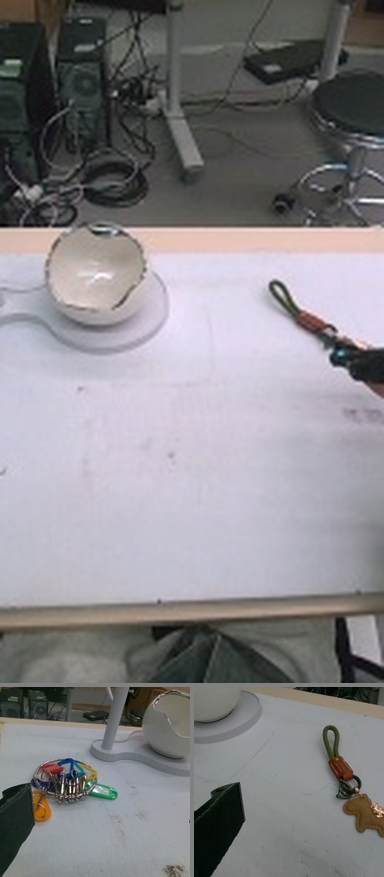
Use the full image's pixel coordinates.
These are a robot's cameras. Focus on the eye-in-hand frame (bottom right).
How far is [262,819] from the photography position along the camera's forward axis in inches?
8.34

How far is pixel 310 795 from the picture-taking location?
0.222 meters

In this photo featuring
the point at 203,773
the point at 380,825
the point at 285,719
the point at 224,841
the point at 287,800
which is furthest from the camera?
the point at 285,719

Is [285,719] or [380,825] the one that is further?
[285,719]

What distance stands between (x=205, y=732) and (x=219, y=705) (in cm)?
5.4

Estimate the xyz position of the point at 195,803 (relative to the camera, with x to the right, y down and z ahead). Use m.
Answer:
(-0.123, 0.029, 0.241)

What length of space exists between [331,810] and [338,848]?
4.5 centimetres

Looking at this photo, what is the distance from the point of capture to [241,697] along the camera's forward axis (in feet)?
1.243

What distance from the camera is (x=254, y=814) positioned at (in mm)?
218

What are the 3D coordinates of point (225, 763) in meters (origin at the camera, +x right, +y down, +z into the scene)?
(-0.097, -0.029, 0.280)

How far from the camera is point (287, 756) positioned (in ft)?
0.885

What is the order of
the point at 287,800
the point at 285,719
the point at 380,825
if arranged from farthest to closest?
the point at 285,719
the point at 287,800
the point at 380,825

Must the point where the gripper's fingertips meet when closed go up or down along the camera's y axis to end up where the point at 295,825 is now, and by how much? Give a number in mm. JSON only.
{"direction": "down", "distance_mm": 45}

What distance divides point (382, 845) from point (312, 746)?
173 millimetres

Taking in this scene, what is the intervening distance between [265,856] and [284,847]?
0.071 ft

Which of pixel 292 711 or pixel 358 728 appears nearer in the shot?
pixel 358 728

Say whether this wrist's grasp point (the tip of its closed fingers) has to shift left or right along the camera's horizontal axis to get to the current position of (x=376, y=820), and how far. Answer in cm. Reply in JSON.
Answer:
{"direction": "right", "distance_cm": 7.9}

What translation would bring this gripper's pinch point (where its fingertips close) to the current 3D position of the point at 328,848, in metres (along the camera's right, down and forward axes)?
(0.022, 0.064, 0.069)

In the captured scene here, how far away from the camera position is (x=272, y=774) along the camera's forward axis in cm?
25.2

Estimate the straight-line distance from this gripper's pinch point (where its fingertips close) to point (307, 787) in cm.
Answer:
11.9

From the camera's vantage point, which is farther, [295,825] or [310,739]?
[310,739]

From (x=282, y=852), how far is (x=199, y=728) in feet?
0.882

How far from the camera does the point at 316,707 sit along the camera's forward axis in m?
0.345

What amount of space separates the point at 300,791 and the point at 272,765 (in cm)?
6.6

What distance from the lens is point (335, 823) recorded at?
0.194 m

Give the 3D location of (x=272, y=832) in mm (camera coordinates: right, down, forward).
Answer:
(-19, 58, 199)

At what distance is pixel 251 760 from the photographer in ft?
0.904
